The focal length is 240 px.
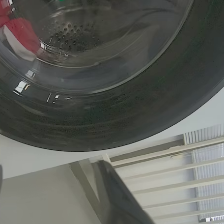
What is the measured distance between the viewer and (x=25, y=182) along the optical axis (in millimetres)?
947

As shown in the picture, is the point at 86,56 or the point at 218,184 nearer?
the point at 86,56

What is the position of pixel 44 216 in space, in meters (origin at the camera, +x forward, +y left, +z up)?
(1.012, 0.291, -0.473)

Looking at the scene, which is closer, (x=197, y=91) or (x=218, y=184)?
(x=197, y=91)

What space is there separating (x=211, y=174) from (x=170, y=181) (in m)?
0.27

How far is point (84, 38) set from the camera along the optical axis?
1.422 ft

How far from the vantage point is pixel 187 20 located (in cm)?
36.4

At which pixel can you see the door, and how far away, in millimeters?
(175, 91), 393 millimeters

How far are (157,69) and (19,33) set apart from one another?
23.7 centimetres

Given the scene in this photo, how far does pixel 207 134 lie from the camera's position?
63.84 inches

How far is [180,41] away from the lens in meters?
0.37

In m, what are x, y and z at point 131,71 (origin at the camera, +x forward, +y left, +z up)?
(0.412, -0.030, 0.064)

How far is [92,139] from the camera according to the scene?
414mm

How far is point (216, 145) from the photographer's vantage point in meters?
1.68

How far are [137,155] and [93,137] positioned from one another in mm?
1369

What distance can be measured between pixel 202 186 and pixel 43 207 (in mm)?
1257

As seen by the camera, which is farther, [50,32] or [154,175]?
[154,175]

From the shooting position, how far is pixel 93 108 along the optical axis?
40.2cm

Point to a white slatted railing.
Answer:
(175, 190)
